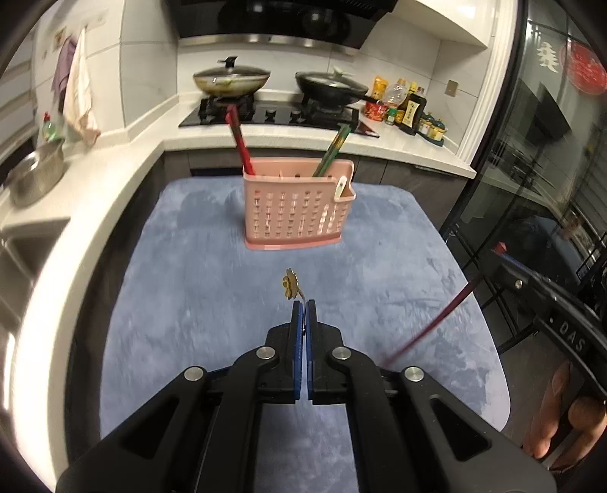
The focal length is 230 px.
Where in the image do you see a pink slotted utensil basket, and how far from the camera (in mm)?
(298, 205), 358 mm

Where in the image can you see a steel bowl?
(33, 175)

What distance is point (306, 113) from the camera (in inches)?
33.81

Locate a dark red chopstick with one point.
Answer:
(448, 310)

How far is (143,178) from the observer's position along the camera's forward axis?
482mm

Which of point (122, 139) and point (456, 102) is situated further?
point (456, 102)

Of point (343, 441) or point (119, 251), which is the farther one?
point (119, 251)

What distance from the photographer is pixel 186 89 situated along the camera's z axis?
900 millimetres

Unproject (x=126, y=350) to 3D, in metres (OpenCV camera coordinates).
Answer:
(-0.259, 0.152, 0.241)

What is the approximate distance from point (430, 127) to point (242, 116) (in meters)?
0.955

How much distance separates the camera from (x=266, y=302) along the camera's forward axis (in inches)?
13.53

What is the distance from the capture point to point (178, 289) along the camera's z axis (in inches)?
12.92

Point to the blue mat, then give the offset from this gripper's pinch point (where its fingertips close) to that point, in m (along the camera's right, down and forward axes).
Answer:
(189, 303), offset (-0.173, 0.052, 0.187)

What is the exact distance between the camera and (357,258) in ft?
1.419

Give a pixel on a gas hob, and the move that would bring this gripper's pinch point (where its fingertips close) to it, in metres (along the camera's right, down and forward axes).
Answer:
(273, 113), offset (-0.109, -0.510, 0.608)

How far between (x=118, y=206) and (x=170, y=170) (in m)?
0.353

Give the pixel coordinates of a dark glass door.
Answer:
(550, 170)

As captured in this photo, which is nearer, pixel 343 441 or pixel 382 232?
pixel 343 441

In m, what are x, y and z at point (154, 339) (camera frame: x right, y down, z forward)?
(-0.214, 0.135, 0.265)

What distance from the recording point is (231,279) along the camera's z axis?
359 mm

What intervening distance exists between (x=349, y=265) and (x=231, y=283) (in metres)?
0.210

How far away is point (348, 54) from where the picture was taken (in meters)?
0.901

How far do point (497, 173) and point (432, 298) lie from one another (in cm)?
108.0
